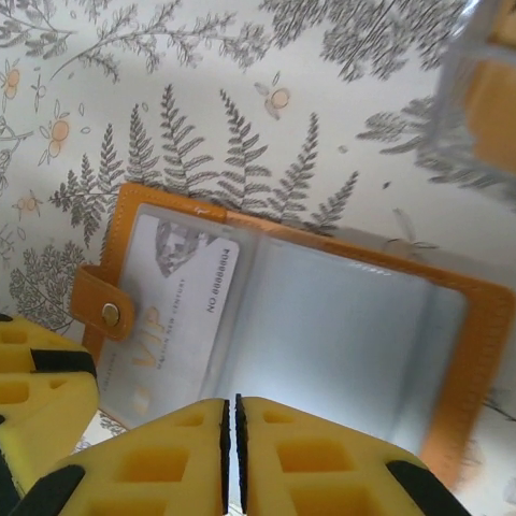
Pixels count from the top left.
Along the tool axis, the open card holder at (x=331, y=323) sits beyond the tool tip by 4.5 cm.
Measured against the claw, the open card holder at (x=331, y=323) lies right.
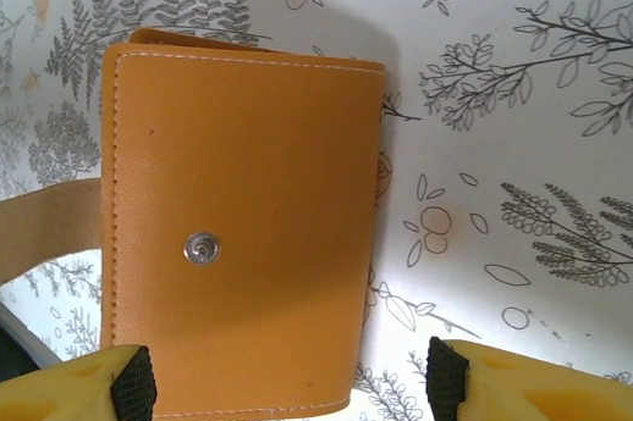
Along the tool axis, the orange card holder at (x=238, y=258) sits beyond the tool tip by 3.9 cm.
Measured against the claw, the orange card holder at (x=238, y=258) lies left.
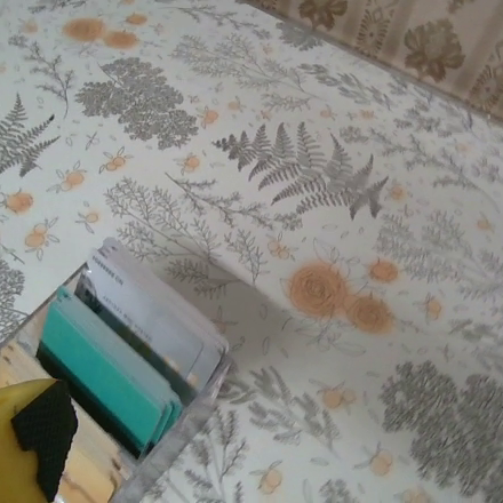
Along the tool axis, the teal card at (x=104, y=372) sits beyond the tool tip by 10.7 cm.
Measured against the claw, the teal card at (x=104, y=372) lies left.
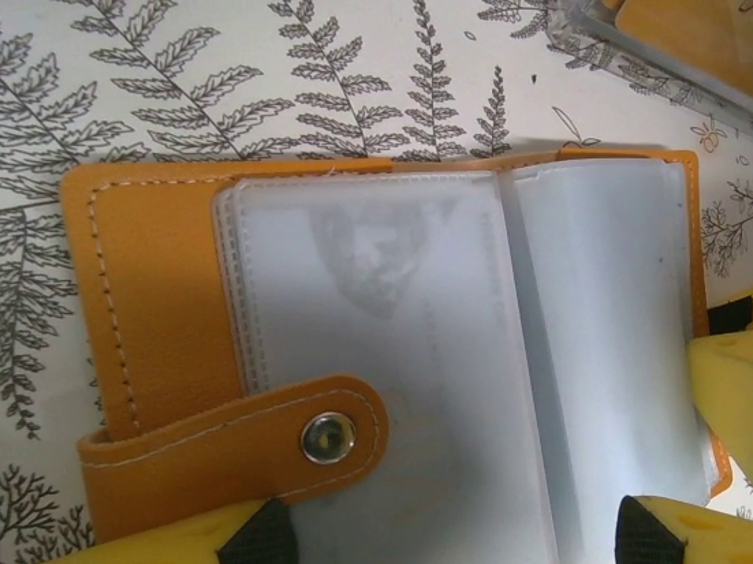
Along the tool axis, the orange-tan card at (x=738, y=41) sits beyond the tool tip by 10.8 cm.
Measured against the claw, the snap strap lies left.
